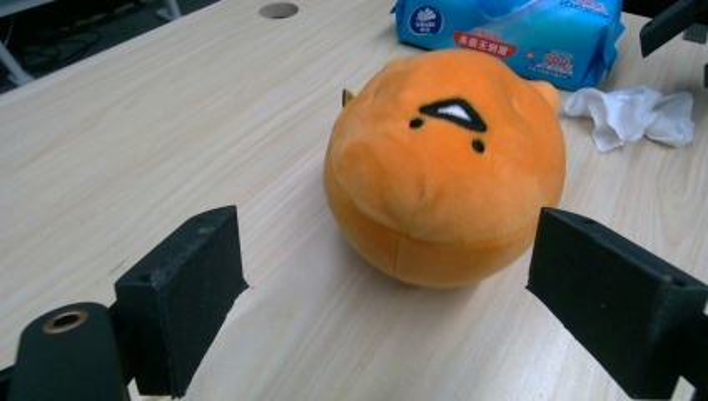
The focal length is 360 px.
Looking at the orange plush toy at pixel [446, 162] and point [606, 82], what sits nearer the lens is the orange plush toy at pixel [446, 162].
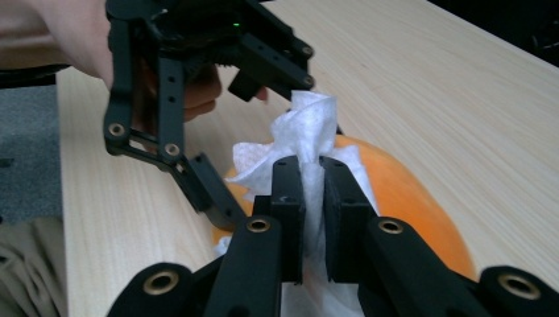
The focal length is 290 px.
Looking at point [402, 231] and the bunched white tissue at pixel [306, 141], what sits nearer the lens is point [402, 231].
